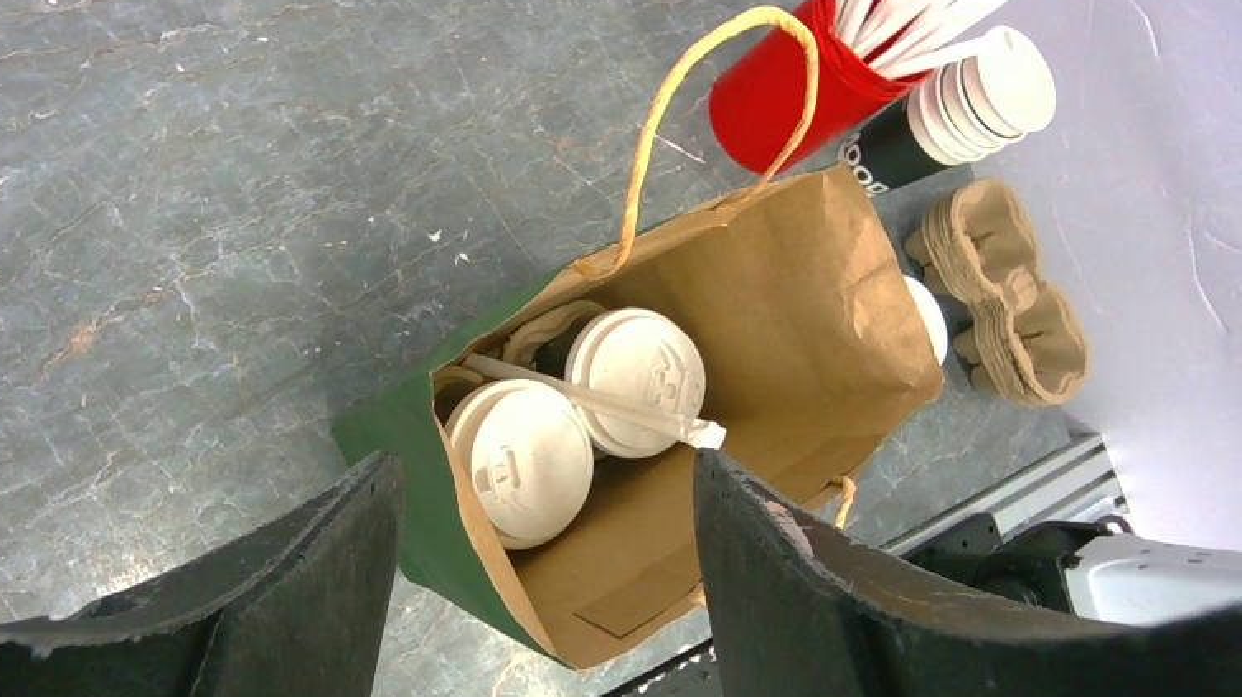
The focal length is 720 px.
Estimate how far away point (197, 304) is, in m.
0.449
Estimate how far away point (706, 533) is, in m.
0.134
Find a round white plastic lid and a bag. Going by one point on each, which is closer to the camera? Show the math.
Round white plastic lid: pixel (1011, 88), depth: about 54.6 cm
Bag: pixel (767, 272), depth: about 36.6 cm
Compare the depths: 36.6 < 54.6
Closer to the camera: bag
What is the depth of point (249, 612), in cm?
7.5
